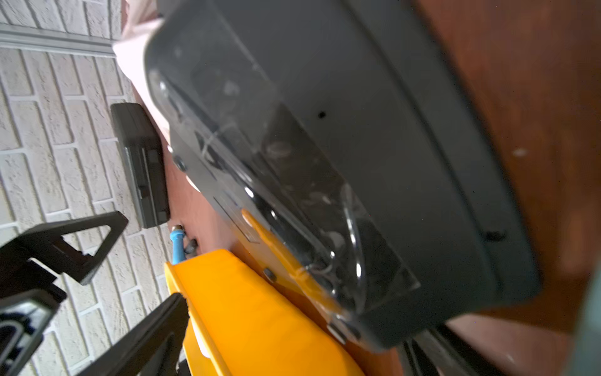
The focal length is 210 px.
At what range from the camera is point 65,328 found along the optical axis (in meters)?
0.55

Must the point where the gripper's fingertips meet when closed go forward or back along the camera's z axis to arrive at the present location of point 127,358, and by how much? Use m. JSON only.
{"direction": "back", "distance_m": 0.035}

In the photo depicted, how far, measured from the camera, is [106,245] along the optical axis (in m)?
0.24

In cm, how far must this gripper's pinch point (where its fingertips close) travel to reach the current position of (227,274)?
12.5

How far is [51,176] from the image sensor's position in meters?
0.55

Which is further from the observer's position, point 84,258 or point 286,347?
point 84,258

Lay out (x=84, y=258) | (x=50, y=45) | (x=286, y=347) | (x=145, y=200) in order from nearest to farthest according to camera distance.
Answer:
(x=286, y=347) < (x=84, y=258) < (x=145, y=200) < (x=50, y=45)

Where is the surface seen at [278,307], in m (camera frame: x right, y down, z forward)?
(-0.009, 0.086, 0.159)

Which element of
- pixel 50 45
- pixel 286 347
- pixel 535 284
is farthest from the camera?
pixel 50 45

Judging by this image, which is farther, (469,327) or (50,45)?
(50,45)

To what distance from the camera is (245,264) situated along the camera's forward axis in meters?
0.22

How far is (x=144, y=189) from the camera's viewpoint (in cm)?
45.1

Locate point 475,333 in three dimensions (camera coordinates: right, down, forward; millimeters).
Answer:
(65, 49, 74)

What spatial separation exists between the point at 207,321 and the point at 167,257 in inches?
25.91

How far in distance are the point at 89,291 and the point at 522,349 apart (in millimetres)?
835

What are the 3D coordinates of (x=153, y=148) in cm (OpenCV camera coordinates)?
(-27.1, -6.6, 41.9)

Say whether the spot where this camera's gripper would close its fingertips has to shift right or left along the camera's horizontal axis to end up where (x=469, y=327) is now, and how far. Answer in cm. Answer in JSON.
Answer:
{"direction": "right", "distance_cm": 6.3}

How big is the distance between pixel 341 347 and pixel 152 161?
45.3cm

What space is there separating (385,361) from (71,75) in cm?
87.6

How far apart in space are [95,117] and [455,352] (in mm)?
839

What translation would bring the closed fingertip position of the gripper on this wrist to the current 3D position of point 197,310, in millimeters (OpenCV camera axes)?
(-69, 35, 59)

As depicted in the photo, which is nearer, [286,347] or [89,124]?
[286,347]

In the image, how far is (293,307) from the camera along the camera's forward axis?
0.16m

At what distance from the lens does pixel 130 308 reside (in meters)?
0.63

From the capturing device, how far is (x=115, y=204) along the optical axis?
61.8cm

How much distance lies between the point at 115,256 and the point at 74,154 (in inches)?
11.27

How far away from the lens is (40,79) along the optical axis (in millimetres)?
541
